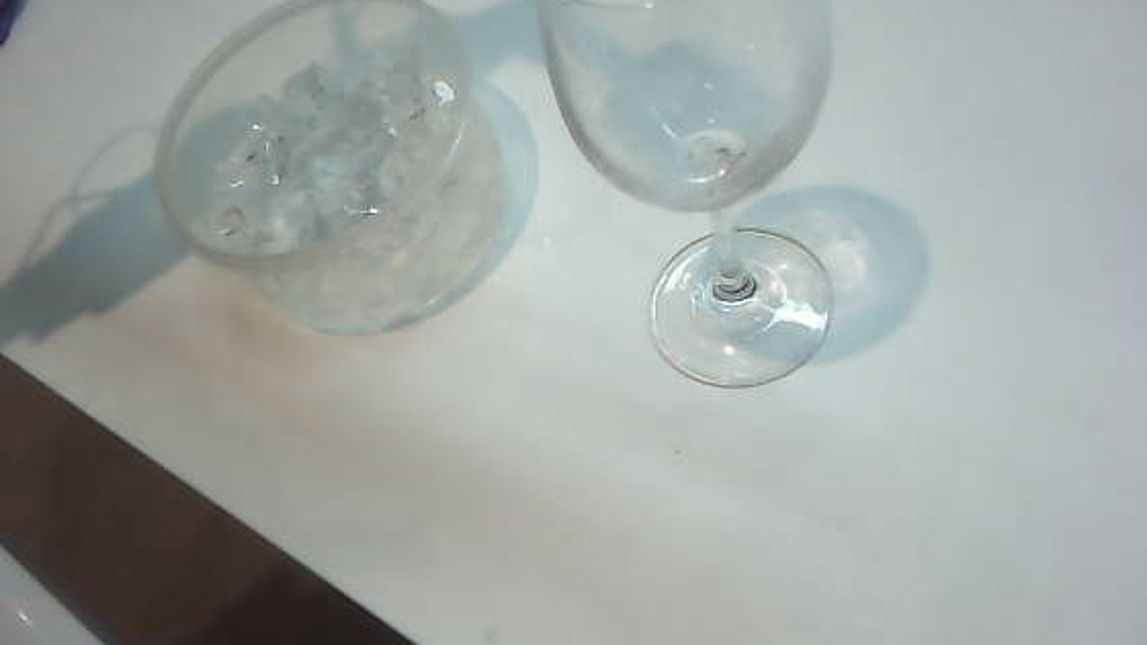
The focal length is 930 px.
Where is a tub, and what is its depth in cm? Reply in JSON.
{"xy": [338, 158], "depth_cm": 45.1}
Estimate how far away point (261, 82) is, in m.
0.45
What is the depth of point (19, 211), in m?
0.57
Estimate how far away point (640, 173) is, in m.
0.26
